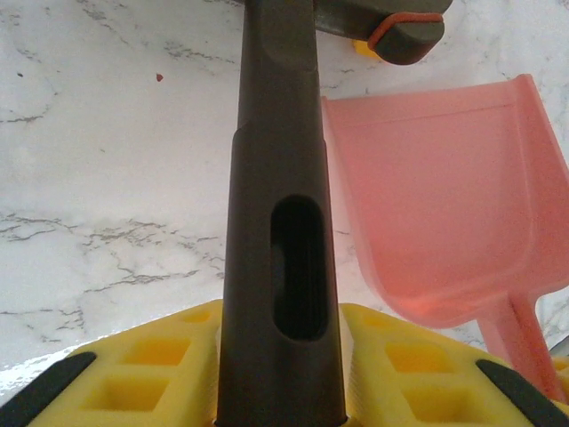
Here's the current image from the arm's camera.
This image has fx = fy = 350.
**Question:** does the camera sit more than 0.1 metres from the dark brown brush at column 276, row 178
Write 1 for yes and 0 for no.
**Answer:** 0

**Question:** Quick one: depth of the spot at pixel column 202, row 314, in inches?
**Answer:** Approximately 3.3 inches.

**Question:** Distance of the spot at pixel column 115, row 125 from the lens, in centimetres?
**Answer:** 13.8 centimetres or so.

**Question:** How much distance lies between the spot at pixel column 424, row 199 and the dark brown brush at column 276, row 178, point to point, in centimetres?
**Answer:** They're about 17.1 centimetres apart.

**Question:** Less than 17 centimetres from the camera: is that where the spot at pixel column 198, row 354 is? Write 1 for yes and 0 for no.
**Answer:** 1

